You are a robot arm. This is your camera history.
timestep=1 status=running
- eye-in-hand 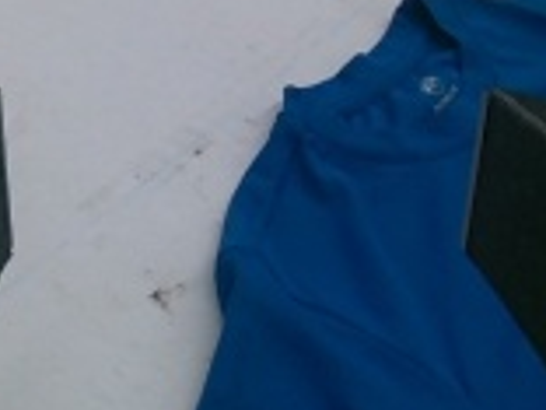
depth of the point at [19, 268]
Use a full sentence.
From the lens, the point at [19, 268] is about 25.9 cm away.
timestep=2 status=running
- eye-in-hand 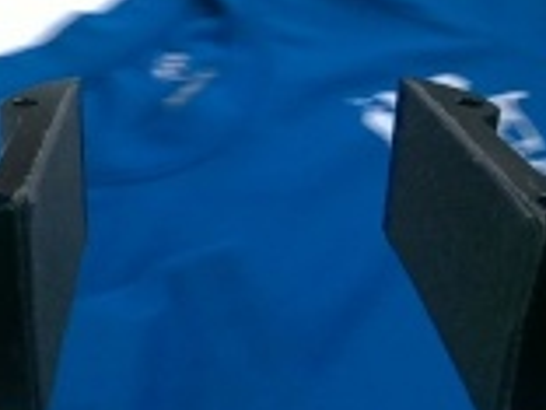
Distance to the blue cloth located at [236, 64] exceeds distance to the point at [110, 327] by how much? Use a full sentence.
Along the optical axis, the blue cloth located at [236, 64] is offset behind the point at [110, 327] by 7.7 cm.
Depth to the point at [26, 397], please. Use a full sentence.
From the viewpoint of this photo, the point at [26, 397] is 8.3 cm away.
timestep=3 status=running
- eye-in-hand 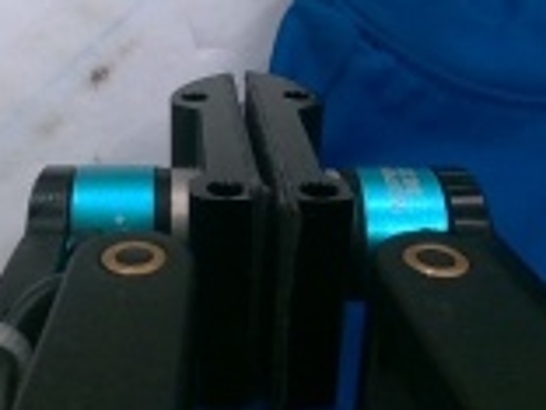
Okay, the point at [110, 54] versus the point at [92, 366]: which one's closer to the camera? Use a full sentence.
Measured from the camera, the closer of the point at [110, 54] and the point at [92, 366] is the point at [92, 366].
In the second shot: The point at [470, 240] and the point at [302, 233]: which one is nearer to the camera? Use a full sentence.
Of the point at [470, 240] and the point at [302, 233], the one in front from the camera's view is the point at [470, 240].
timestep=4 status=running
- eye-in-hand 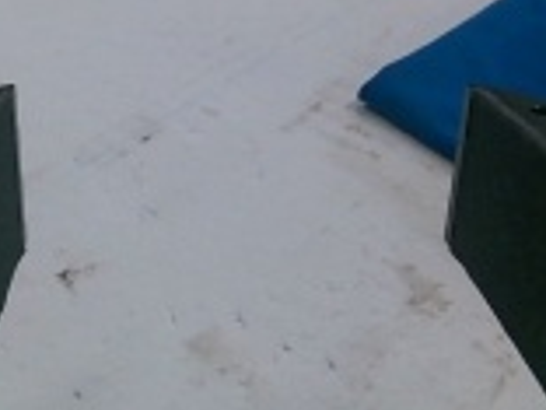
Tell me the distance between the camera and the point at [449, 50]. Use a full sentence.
The distance between the lens and the point at [449, 50] is 35.4 cm.
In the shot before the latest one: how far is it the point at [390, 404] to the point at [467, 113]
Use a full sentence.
The point at [390, 404] and the point at [467, 113] sit about 5.7 cm from each other.
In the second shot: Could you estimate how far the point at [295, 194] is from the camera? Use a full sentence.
In camera coordinates, the point at [295, 194] has a depth of 23.8 cm.
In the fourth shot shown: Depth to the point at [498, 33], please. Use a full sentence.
As far as I can tell, the point at [498, 33] is 37.1 cm from the camera.
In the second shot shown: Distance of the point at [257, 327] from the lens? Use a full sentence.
The camera is separated from the point at [257, 327] by 20.2 cm.
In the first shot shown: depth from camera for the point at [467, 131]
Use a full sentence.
The range from the camera to the point at [467, 131] is 34.9 cm.
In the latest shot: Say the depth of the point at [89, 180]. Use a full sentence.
In camera coordinates, the point at [89, 180] has a depth of 28.3 cm.
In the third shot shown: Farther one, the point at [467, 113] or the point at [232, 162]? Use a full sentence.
Depth comparison of the point at [467, 113] and the point at [232, 162]: the farther is the point at [467, 113].
